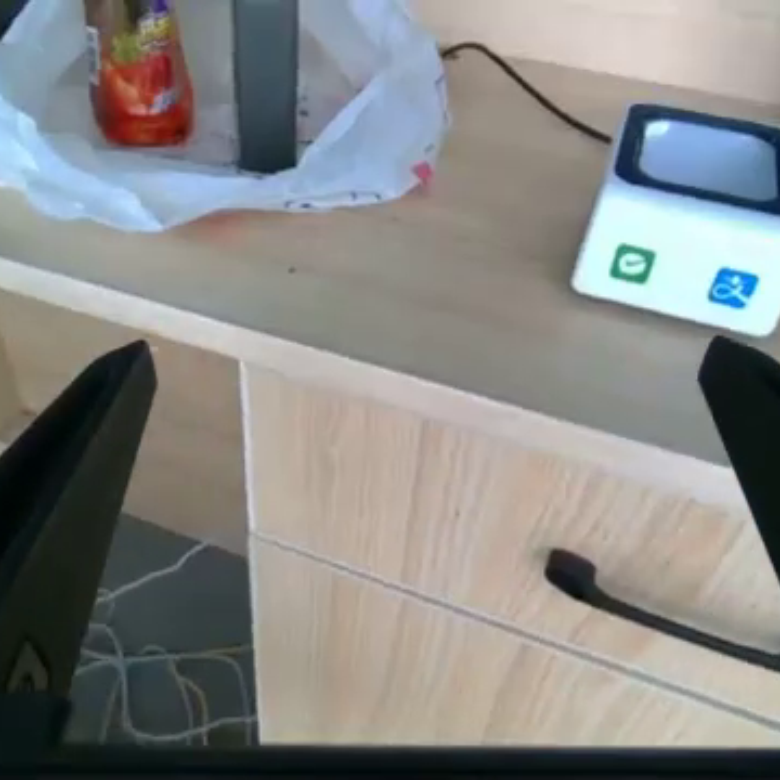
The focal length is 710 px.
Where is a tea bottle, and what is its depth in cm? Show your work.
Location: (137, 63)
Endpoints: (92, 76), (185, 69)
Size in pixels = √((185 - 92)² + (76 - 69)²) = 93 px
Actual size ≈ 5.4 cm
Depth = focal length · actual size / size in pixels = 710 · 5.4 / 93 = 41.2 cm
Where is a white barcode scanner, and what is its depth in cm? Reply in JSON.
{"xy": [698, 217], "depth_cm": 30.7}
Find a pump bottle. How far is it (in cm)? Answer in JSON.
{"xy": [267, 81], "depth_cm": 38.7}
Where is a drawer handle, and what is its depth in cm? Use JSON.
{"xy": [668, 618], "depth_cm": 33.8}
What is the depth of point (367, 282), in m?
0.348
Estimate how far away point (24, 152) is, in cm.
30.3
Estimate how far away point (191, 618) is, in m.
1.154
